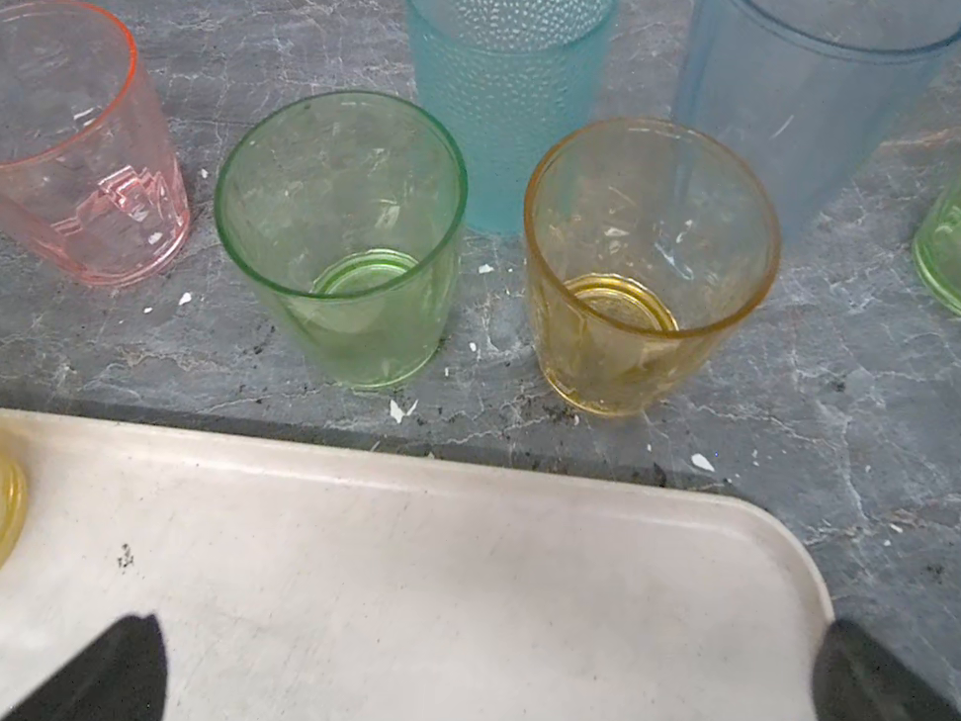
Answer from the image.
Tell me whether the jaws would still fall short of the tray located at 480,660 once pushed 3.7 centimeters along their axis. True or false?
true
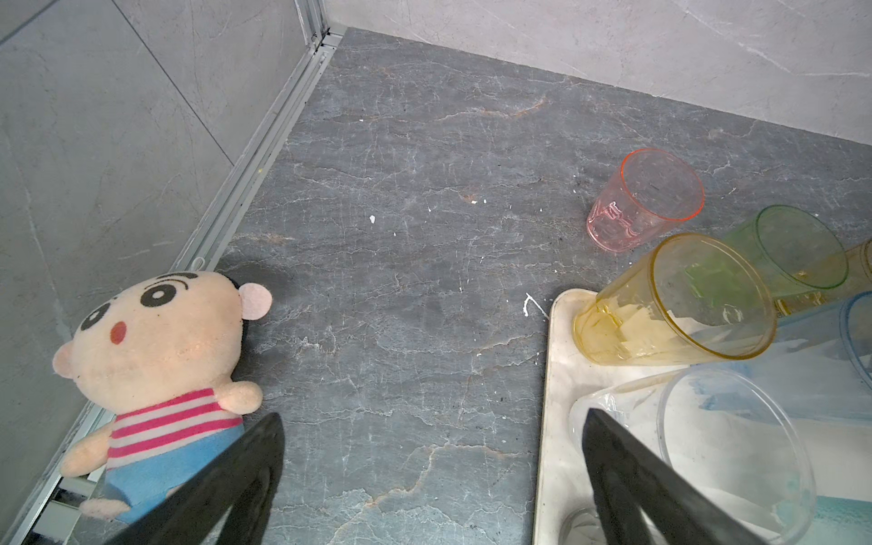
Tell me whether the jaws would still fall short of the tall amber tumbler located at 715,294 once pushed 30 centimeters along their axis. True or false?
false
